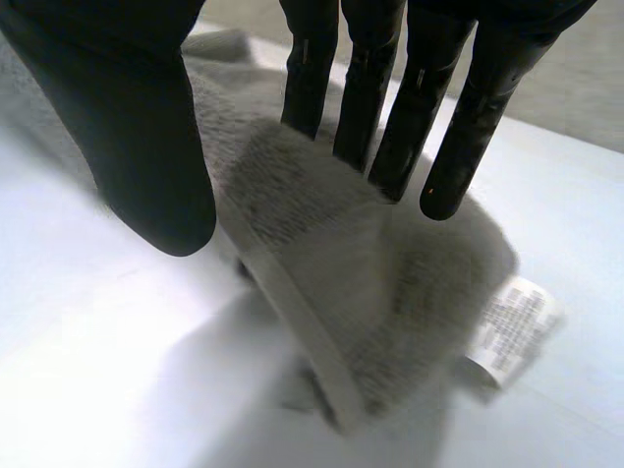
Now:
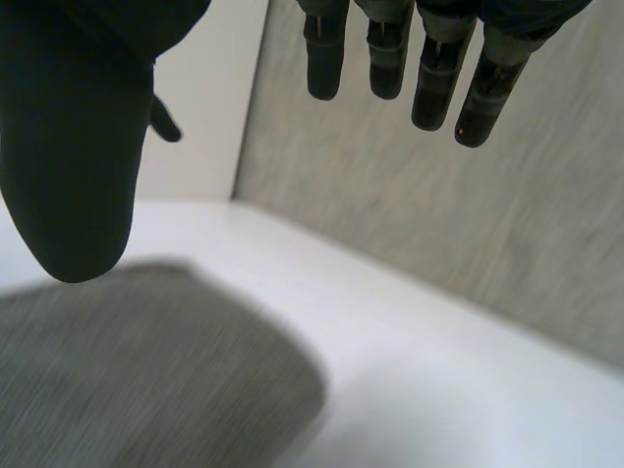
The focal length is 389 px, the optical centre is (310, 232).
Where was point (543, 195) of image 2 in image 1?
out of view
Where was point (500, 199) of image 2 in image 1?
out of view
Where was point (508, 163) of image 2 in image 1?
out of view
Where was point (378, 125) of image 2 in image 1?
out of view
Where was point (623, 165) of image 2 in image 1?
out of view
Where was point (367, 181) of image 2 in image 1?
out of view
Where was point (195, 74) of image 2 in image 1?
out of view
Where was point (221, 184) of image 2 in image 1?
out of view
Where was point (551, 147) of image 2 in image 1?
out of view
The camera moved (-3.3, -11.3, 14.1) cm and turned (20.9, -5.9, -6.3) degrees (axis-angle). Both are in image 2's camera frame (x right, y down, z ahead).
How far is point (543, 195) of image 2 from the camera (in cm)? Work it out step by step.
Same point in image 1: out of view, so can't triangulate
Depth by eye ≈ 51.3 cm
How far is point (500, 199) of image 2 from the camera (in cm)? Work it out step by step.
Same point in image 1: out of view, so can't triangulate
Depth by eye ≈ 54.7 cm
